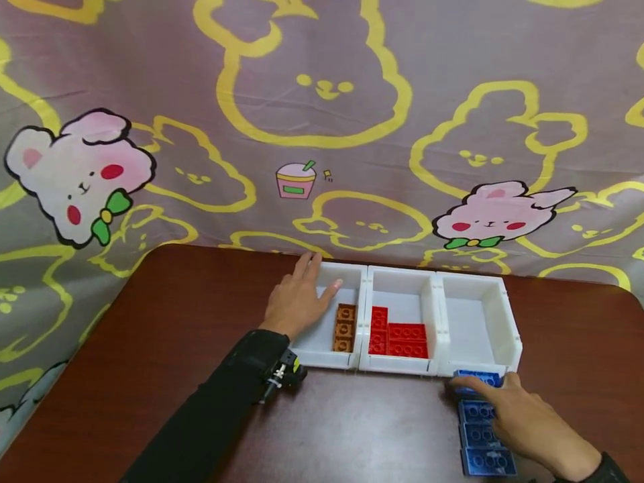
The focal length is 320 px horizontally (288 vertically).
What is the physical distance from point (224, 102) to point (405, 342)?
1.488 ft

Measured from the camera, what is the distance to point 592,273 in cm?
58.8

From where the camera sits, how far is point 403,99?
331 millimetres

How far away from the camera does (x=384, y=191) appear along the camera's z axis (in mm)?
463

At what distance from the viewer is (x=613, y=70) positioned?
274mm

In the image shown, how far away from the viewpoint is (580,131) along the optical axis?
32.8 centimetres

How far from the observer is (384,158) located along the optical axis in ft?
1.335

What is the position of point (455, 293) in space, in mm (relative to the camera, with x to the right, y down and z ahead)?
(238, 102, 547)

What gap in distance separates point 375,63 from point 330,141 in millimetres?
112

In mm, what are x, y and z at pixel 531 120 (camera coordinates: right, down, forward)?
(232, -149, 327)

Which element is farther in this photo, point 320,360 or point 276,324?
point 320,360

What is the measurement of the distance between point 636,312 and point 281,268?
2.464 ft

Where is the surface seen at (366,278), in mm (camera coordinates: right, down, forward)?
(77, 70, 539)

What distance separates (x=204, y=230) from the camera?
64.4cm

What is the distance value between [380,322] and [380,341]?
0.117 feet

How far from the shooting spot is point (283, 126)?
0.386 meters

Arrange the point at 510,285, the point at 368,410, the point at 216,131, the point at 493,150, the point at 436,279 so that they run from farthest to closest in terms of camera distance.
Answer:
the point at 510,285 > the point at 436,279 > the point at 368,410 > the point at 216,131 > the point at 493,150

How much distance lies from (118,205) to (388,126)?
0.442 meters

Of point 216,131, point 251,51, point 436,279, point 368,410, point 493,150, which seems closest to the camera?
point 251,51

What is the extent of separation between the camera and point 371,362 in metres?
0.475

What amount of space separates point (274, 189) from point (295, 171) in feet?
0.173

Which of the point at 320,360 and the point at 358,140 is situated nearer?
the point at 358,140
